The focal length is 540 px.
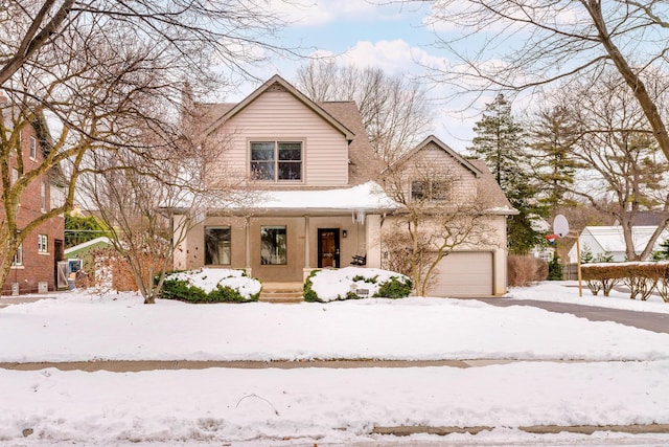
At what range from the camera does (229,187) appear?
1511 cm

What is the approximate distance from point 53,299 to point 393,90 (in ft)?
81.4

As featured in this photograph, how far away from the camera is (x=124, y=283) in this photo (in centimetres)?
1716

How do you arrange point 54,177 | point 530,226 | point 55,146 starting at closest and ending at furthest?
point 55,146, point 54,177, point 530,226

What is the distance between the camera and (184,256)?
1961 centimetres

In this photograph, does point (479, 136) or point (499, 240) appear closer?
point (499, 240)

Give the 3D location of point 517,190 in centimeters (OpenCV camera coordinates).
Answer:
(1185, -216, 3509)

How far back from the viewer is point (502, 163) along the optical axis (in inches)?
1401

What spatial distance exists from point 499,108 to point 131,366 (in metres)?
32.7

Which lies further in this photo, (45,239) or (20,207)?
(45,239)

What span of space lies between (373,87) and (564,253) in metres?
31.9

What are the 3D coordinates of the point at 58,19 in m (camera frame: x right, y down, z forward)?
(-3.21, -2.37, 6.31)

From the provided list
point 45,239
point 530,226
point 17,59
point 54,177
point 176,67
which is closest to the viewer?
point 17,59

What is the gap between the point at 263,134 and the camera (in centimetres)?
2052

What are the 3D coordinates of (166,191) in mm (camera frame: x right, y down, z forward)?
(-4670, -902, 15117)

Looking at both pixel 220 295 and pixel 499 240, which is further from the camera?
pixel 499 240

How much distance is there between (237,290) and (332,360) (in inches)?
303

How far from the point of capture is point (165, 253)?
16.4 m

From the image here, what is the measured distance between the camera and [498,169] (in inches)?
1407

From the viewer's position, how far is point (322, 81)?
3550cm

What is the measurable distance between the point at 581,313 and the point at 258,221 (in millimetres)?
11766

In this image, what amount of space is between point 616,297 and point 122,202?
17835 millimetres

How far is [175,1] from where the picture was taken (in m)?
6.41
